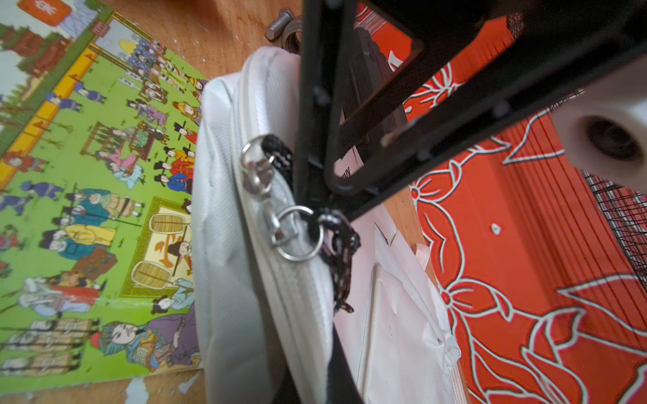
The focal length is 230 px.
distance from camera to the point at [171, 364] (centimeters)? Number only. 11.3
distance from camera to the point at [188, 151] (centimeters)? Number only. 15.3
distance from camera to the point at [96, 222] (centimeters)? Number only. 10.7
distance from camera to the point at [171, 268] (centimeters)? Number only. 12.4
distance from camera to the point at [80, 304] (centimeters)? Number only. 9.7
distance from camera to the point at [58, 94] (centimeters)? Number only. 11.2
